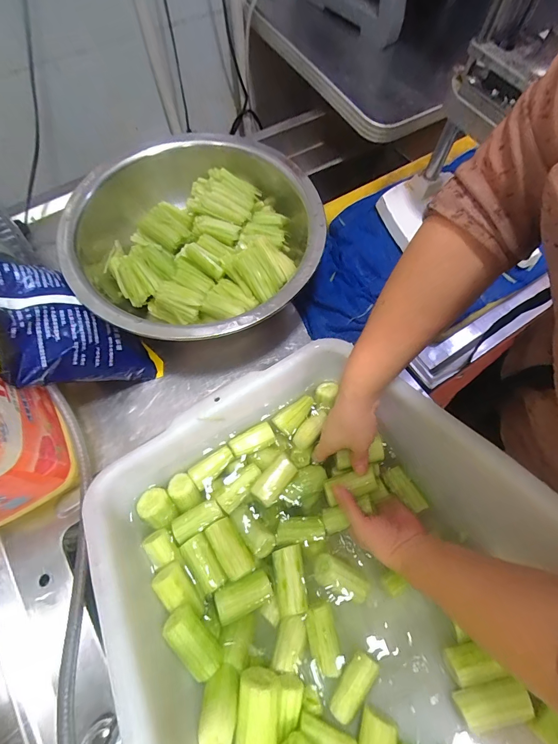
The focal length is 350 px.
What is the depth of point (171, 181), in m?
0.450
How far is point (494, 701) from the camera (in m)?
0.329
